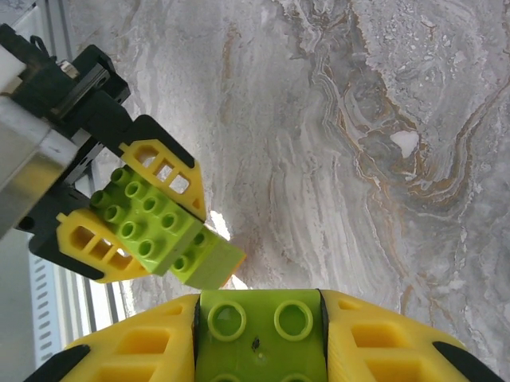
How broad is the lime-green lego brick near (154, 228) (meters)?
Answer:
0.031 m
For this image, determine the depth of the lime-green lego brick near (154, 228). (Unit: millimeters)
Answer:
151 mm
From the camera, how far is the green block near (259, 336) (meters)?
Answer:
0.076 m
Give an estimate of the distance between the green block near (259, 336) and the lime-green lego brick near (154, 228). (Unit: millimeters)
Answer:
91 mm
